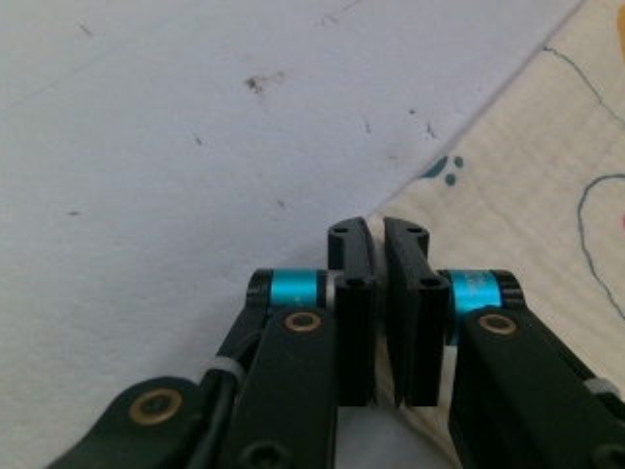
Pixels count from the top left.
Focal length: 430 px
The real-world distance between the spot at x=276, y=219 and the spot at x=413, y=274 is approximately 0.05 m.
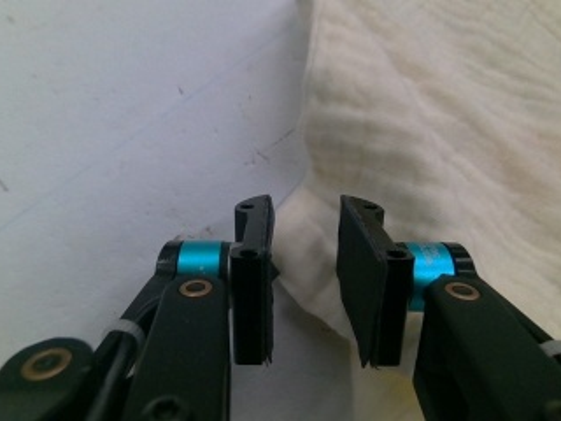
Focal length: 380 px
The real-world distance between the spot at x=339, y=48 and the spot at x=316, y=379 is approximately 0.12 m.
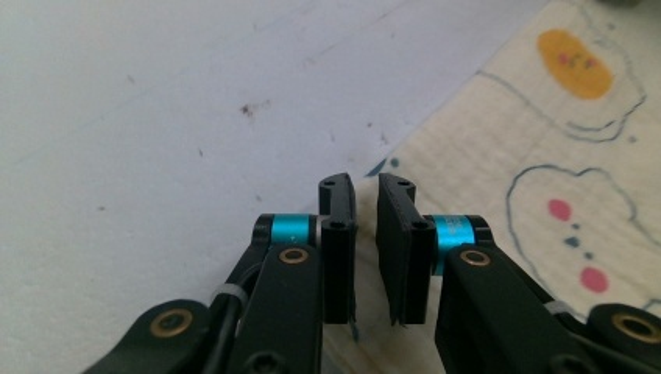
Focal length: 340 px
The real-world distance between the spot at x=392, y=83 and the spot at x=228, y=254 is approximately 0.10 m.
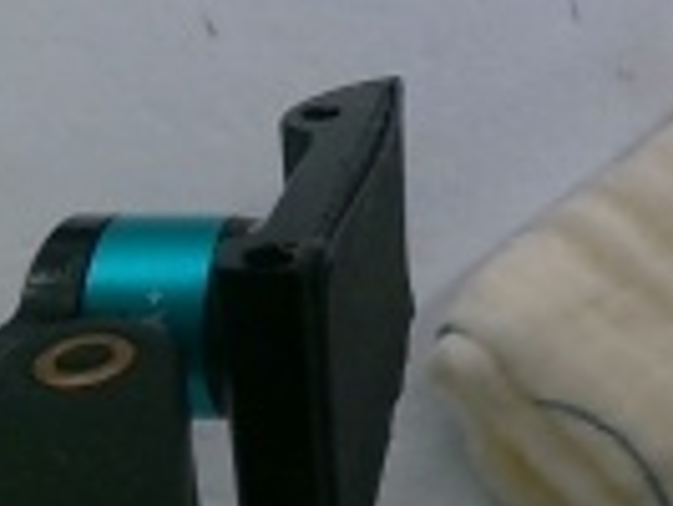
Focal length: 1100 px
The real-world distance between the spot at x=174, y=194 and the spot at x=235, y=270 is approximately 0.07 m.
